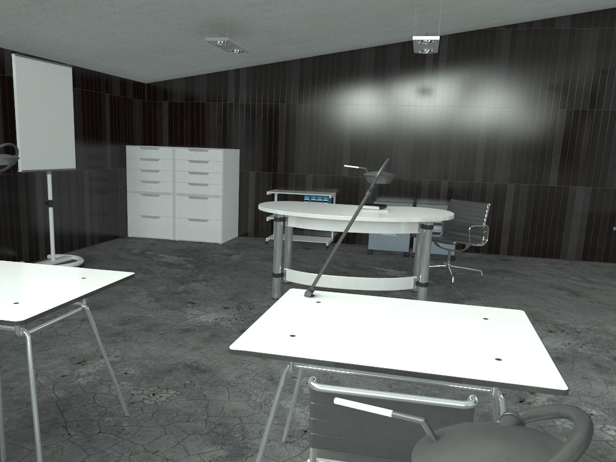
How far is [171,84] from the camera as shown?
708cm

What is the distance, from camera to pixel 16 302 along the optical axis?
73.3 inches

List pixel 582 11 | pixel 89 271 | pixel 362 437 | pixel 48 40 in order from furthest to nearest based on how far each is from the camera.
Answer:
pixel 582 11, pixel 48 40, pixel 89 271, pixel 362 437

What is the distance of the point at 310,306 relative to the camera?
194 centimetres

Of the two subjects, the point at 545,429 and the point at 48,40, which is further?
the point at 48,40

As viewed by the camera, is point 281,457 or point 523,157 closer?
point 281,457

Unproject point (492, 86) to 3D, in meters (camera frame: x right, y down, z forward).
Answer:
(2.16, -1.70, 6.26)

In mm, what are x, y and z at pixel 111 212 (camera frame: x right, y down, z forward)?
(-2409, -232, 6544)

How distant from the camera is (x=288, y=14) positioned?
472 cm

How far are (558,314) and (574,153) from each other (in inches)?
109

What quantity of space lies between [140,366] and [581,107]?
5.55 metres

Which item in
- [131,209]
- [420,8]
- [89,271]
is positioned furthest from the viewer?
[131,209]

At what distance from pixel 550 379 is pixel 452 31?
18.3 ft

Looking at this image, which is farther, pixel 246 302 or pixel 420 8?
pixel 420 8

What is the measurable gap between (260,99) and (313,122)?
0.76 m

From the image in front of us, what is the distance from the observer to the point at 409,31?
5.92 m

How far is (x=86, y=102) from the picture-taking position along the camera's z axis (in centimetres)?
592

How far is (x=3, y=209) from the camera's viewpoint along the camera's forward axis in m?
4.84

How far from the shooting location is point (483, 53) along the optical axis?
6.23m

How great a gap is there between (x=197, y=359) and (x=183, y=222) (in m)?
3.82

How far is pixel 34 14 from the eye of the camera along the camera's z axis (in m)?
3.97

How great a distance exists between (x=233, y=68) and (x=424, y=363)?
19.7 feet

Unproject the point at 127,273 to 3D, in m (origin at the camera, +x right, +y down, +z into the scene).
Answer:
(-0.78, 0.18, 2.32)
